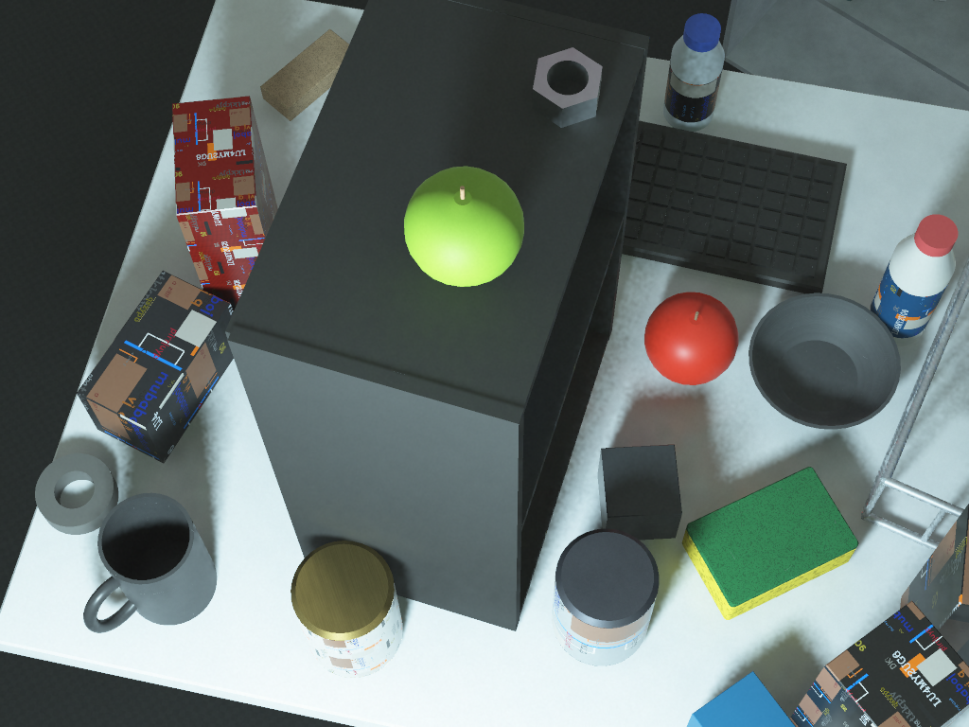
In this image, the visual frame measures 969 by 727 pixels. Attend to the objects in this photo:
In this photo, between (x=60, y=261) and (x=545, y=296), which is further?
(x=60, y=261)

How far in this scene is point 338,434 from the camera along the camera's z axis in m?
0.99

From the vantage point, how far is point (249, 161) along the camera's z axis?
122.2 centimetres

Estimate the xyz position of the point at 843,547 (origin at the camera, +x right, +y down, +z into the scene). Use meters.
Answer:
(0.273, 0.140, 1.234)

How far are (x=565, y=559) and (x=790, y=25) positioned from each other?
160.0 cm

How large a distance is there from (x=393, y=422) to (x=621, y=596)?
0.28m

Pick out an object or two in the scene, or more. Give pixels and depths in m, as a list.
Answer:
- nut (571, 71): 0.975 m
- bowl (824, 361): 1.341 m

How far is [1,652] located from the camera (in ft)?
7.02

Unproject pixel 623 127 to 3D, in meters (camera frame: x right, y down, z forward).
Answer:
(0.092, -0.156, 1.075)

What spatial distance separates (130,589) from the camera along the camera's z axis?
1.18 m

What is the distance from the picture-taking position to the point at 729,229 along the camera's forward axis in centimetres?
138.2

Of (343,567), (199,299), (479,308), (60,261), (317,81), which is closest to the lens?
(479,308)

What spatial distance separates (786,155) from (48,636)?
735 millimetres

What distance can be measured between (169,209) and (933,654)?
2.461 ft

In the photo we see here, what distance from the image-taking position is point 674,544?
1279mm

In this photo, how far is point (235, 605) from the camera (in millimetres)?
1262

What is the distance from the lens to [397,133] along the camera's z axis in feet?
3.18

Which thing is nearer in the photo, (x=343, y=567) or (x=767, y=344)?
(x=343, y=567)
